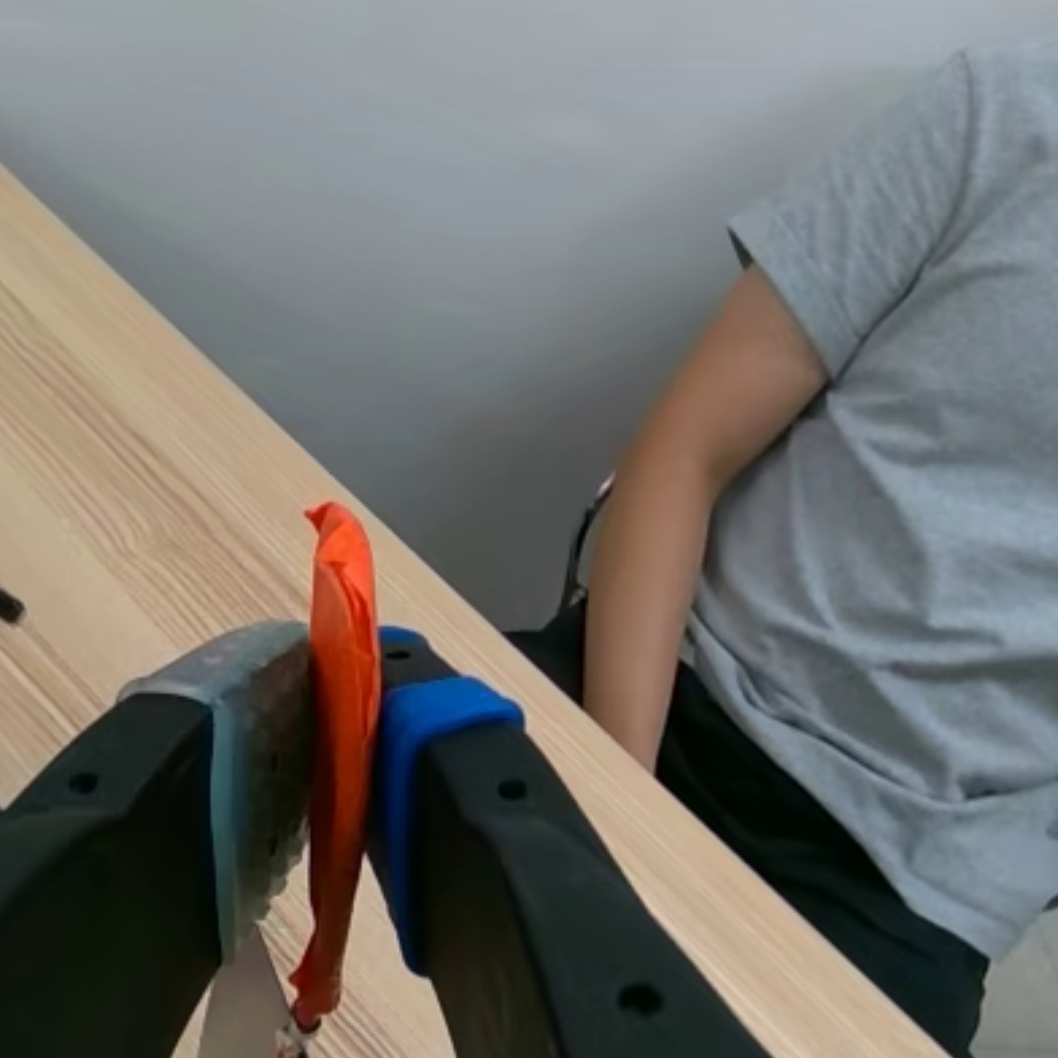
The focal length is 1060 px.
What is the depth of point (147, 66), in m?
0.778
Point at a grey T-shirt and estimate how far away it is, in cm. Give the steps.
Position in the image: (999, 560)
Edges: (982, 55), (982, 948)
Apparent size = 948 - 55 = 893 px
Physical size ~ 60.3 cm
Depth = focal length * physical size / apparent size = 1060 * 60.3 / 893 = 71.6 cm
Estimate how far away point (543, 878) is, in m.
0.077
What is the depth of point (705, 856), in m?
0.522
